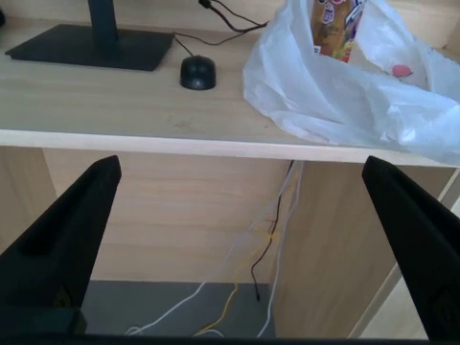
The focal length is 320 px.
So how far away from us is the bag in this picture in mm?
Estimated at 311 mm.
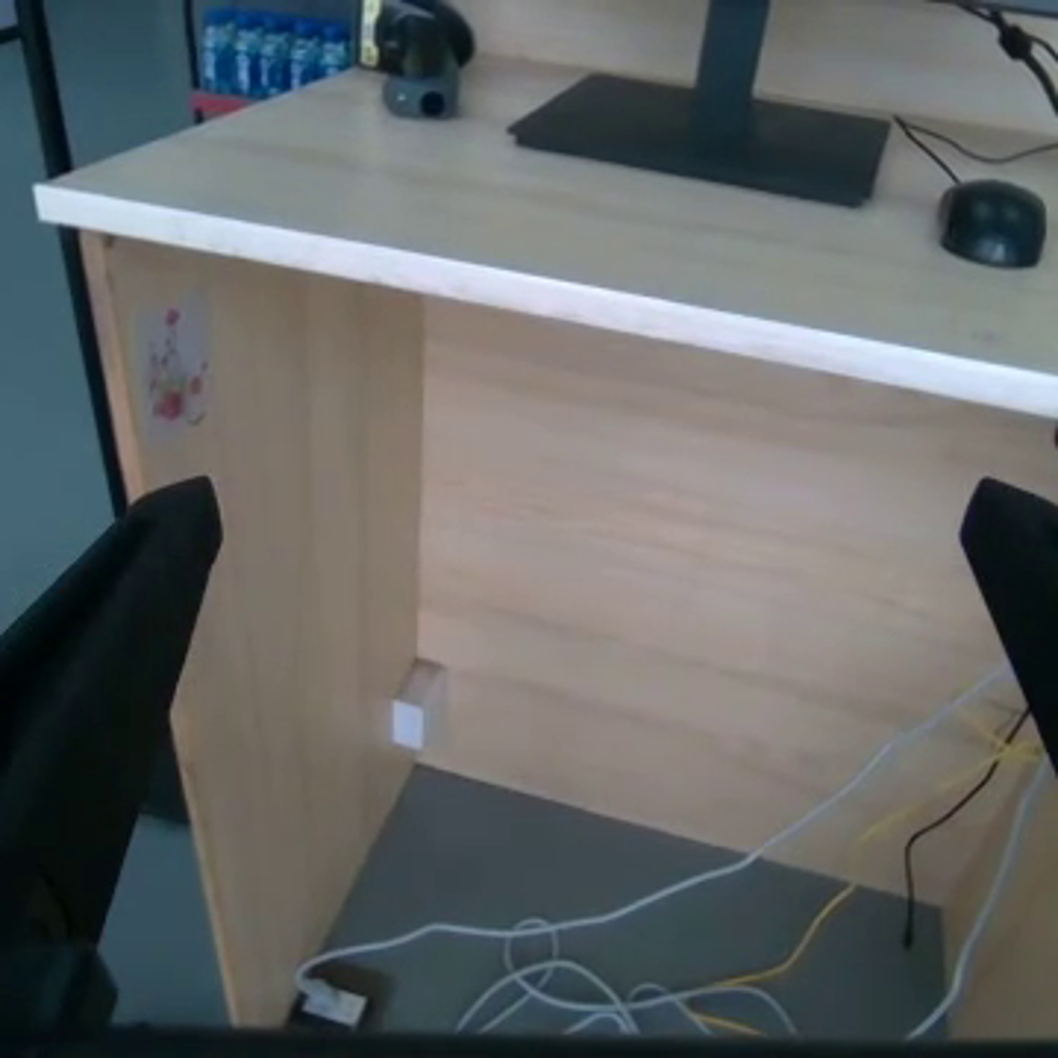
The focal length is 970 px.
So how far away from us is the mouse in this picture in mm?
Estimated at 507 mm.
